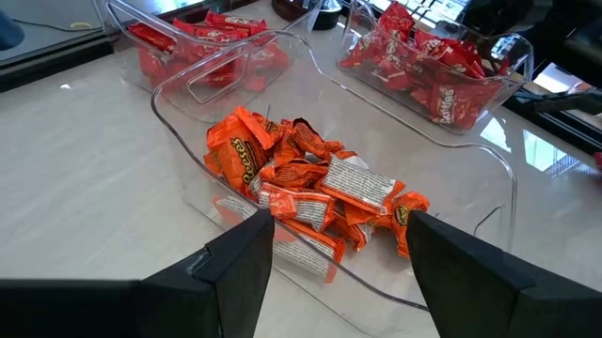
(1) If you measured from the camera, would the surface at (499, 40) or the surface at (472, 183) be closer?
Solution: The surface at (472, 183).
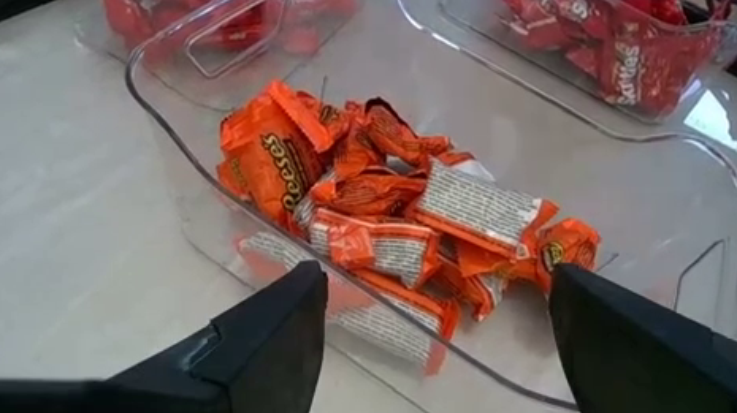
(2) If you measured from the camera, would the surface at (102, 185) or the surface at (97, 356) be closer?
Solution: The surface at (97, 356).
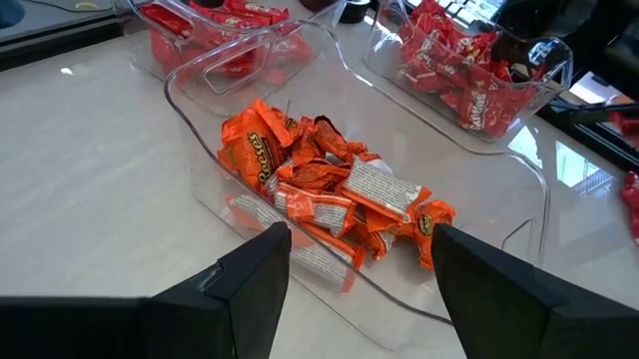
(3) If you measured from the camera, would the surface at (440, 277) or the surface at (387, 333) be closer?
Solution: The surface at (440, 277).
